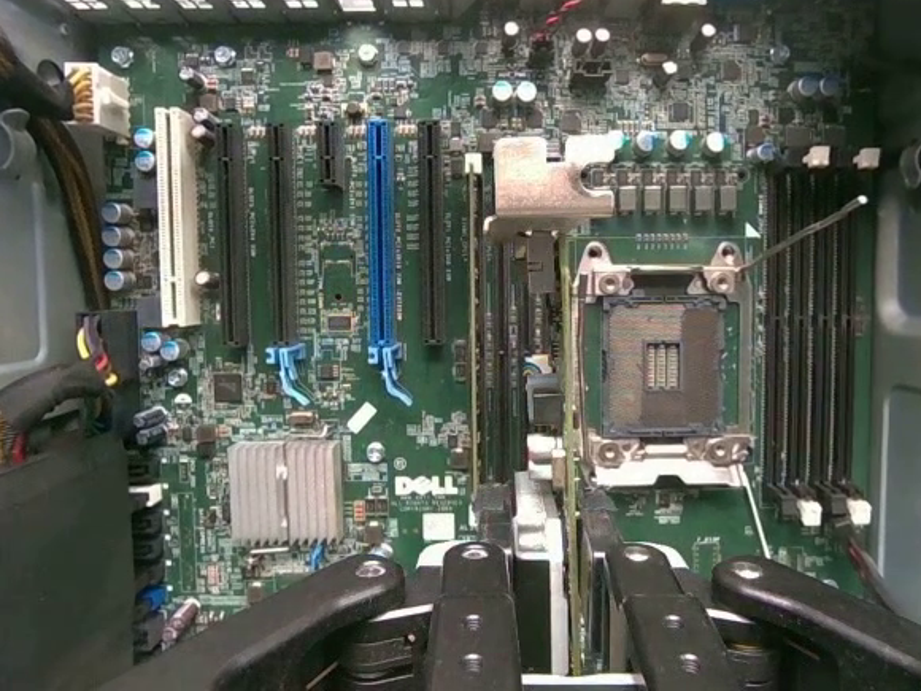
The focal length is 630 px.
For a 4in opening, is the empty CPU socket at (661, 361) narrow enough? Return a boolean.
True
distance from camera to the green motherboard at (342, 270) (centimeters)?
The depth is 26.0cm.
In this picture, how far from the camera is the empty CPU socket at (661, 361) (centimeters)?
Estimated at 26.2cm.
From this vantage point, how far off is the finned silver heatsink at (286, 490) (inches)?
That's 10.2in.
